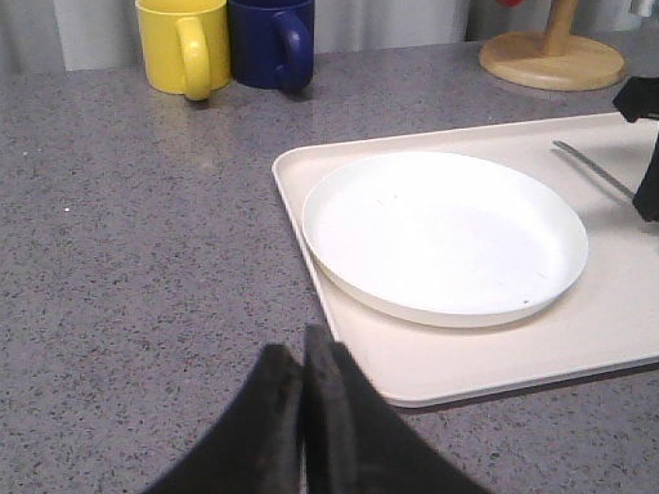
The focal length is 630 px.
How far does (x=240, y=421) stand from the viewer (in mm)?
91

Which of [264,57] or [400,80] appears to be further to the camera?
[400,80]

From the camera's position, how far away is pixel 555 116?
60.2 cm

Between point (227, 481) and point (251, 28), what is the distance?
58.3 cm

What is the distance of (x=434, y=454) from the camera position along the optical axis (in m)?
0.081

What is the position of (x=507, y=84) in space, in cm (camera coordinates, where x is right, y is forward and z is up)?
(18.3, 66.2, 16.8)

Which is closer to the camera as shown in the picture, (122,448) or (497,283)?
(122,448)

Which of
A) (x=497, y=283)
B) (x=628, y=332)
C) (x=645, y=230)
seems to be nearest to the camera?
(x=628, y=332)

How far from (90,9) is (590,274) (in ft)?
1.772

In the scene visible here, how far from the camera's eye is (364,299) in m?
0.374

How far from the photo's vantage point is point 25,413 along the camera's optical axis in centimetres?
31.1

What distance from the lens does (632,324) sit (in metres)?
0.373

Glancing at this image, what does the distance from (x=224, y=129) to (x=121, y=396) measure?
0.305 metres

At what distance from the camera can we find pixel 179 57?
0.594 meters

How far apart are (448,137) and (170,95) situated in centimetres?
27.6

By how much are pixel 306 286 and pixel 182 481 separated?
0.323 m

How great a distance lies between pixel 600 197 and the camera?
484 mm

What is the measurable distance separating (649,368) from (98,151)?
43.2 cm

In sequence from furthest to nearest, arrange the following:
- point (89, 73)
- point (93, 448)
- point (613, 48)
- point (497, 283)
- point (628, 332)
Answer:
point (613, 48) > point (89, 73) > point (497, 283) > point (628, 332) > point (93, 448)

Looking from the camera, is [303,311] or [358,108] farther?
[358,108]

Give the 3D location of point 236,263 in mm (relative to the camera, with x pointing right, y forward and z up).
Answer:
(-61, 411, -11)

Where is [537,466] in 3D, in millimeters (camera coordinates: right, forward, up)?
(95, 298, -101)

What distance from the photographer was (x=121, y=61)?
686 mm
